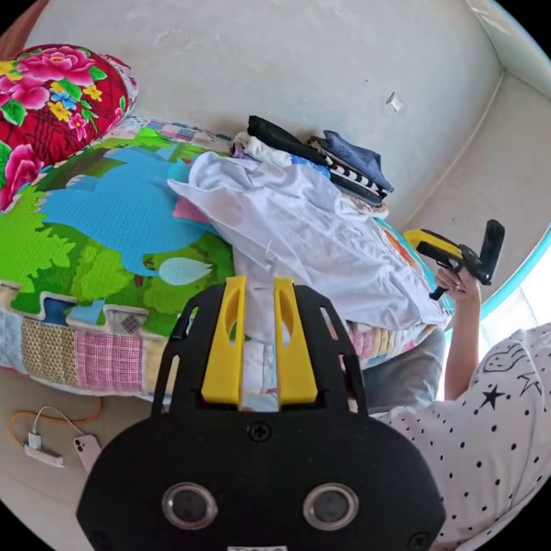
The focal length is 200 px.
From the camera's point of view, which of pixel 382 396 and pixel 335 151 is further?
pixel 335 151

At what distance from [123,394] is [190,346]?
22.0 centimetres

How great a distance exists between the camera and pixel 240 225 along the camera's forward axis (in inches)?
13.47

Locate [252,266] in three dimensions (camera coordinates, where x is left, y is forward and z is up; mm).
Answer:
(35, 295, 14)

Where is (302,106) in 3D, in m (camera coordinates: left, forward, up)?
(-0.160, 0.860, 0.937)

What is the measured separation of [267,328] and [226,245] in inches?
6.32

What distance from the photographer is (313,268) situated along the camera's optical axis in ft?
1.234

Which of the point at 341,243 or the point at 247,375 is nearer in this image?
the point at 247,375

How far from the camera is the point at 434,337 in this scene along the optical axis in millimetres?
529

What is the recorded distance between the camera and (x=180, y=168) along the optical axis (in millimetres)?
453

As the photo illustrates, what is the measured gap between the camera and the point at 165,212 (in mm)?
304

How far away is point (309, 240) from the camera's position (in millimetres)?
443

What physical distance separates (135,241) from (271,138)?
27.48 inches

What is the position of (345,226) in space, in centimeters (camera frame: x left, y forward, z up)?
(-22.9, 61.5, 16.0)

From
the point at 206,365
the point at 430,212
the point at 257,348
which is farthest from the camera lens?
the point at 430,212

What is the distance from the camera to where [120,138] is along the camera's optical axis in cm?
42.8

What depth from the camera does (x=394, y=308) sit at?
1.357 feet

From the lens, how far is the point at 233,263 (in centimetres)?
30.4

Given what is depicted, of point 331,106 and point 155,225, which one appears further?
point 331,106

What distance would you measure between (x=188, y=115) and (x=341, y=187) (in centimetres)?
87.6

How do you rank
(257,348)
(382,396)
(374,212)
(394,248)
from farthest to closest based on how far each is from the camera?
1. (374,212)
2. (394,248)
3. (382,396)
4. (257,348)

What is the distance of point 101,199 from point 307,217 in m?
0.494

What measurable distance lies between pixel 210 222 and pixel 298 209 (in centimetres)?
30.6
